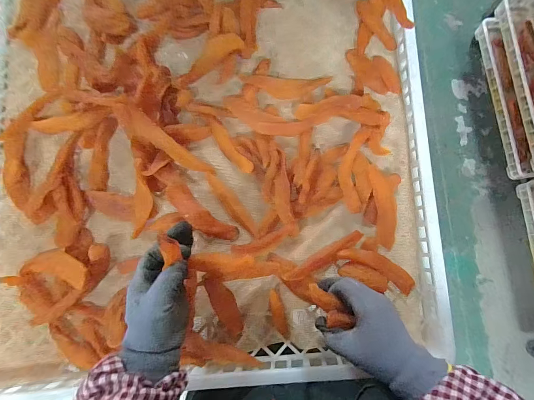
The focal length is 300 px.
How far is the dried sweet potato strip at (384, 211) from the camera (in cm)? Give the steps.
Edges: (378, 168), (388, 249)
True size ≈ 12.1 cm
Size in pixels = sqrt((388 - 378)^2 + (249 - 168)^2) = 82 px
Distance from the camera = focal length * true size / size in pixels = 300 * 12.1 / 82 = 44.3 cm
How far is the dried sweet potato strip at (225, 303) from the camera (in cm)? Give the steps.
Edges: (209, 273), (235, 341)
True size ≈ 9.7 cm
Size in pixels = sqrt((235 - 209)^2 + (341 - 273)^2) = 73 px
Distance from the camera = focal length * true size / size in pixels = 300 * 9.7 / 73 = 39.9 cm
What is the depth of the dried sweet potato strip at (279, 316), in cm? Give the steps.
Edges: (273, 288), (285, 339)
True size ≈ 7.1 cm
Size in pixels = sqrt((285 - 273)^2 + (339 - 288)^2) = 52 px
Distance from the camera = focal length * true size / size in pixels = 300 * 7.1 / 52 = 41.0 cm
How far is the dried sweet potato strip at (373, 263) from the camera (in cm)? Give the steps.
Edges: (345, 249), (414, 286)
True size ≈ 11.3 cm
Size in pixels = sqrt((414 - 345)^2 + (286 - 249)^2) = 78 px
Distance from the camera = focal length * true size / size in pixels = 300 * 11.3 / 78 = 43.5 cm
